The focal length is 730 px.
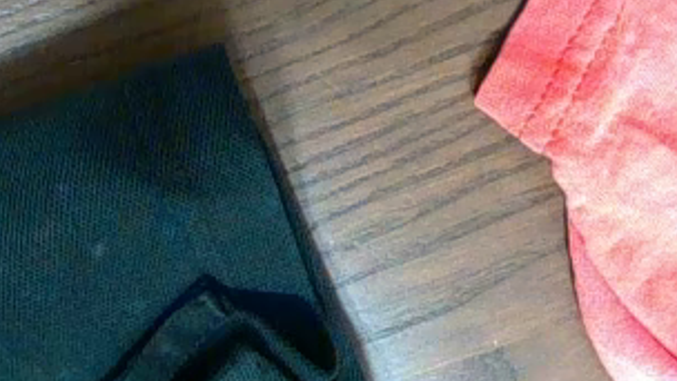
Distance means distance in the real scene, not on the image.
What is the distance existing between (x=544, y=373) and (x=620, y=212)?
0.163 feet

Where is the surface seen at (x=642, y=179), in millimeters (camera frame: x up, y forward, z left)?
(3, 173, -68)

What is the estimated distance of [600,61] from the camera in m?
0.160

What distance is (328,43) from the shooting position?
0.153 m

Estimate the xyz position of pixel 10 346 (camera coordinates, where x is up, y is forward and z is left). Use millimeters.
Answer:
(-35, 156, 74)

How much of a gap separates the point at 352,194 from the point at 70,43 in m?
0.070

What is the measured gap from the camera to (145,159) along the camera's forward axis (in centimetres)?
14.8

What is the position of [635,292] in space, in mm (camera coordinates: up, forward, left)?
(-25, 186, -72)

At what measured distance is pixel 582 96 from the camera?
16.0cm

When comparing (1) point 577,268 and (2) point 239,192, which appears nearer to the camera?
(2) point 239,192

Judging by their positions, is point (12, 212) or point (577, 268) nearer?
point (12, 212)

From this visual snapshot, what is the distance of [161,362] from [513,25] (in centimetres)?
10.9

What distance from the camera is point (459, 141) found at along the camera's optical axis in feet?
0.552

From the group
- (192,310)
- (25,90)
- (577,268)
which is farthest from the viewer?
(577,268)

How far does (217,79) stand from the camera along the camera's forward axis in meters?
0.148

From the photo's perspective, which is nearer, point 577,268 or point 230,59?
point 230,59

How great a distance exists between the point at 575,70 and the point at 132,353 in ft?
0.381

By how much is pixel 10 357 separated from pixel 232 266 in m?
0.055

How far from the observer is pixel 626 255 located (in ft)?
0.595

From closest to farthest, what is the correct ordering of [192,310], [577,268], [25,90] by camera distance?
[25,90], [192,310], [577,268]

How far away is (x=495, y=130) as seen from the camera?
170 mm

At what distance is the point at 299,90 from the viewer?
155 mm
